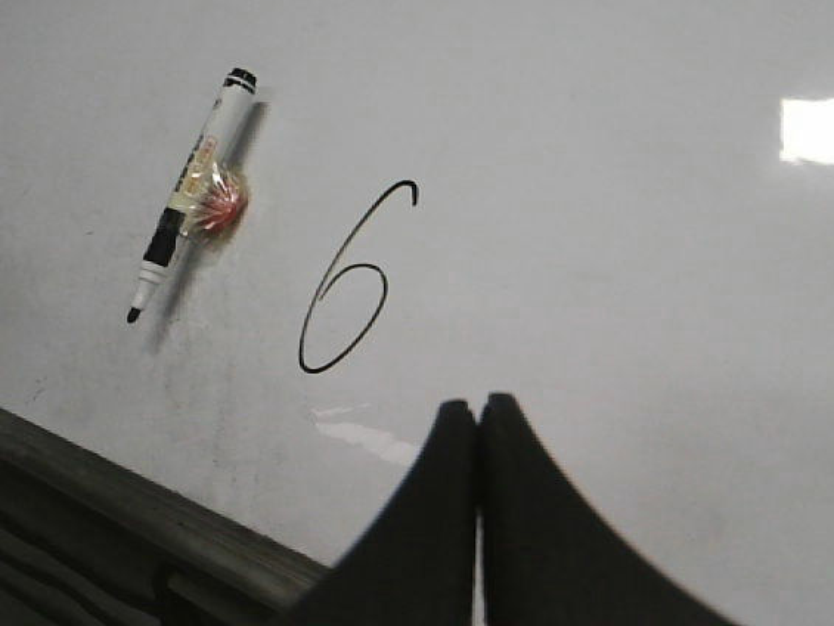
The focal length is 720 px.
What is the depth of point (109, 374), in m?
0.385
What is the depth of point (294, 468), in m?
0.307
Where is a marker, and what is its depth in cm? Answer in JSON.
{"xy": [225, 124], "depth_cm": 37.7}
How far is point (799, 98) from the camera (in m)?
0.256
